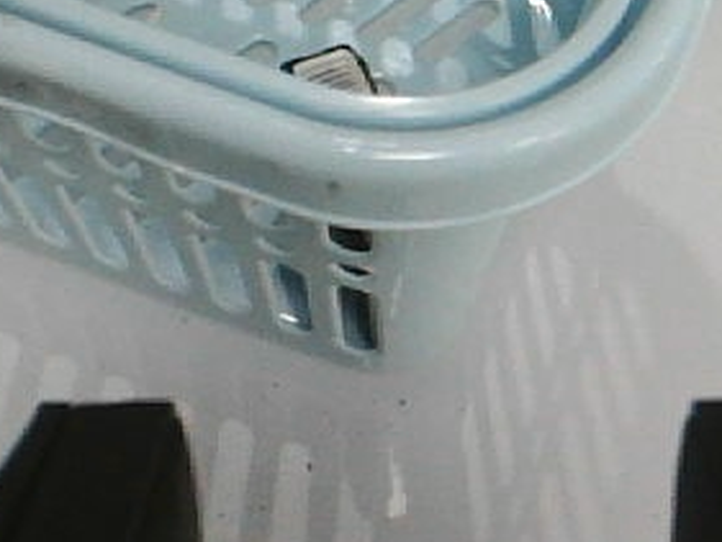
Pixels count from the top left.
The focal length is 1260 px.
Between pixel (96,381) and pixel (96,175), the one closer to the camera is pixel (96,175).
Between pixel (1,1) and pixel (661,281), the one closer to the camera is pixel (1,1).
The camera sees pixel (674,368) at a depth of 391 mm.
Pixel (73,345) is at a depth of 394 mm.
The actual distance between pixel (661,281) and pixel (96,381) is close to 179 mm.
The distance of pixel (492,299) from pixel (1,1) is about 216 mm.
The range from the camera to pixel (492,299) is 401 mm.
